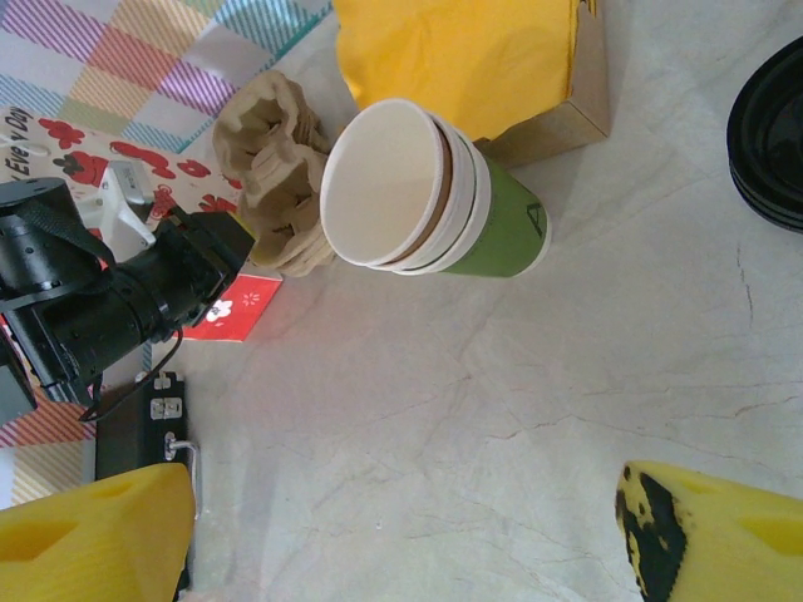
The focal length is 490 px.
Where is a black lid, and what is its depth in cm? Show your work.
Position in the image: (765, 126)
Opposite edges: (765, 63), (765, 217)
Apparent size = 217 - 63 = 154 px
Actual size ~ 7.0 cm
Distance = focal length * actual size / apparent size = 490 * 7.0 / 154 = 22.3 cm
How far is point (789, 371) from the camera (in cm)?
24.4
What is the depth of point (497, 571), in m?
0.34
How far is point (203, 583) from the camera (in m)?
0.62
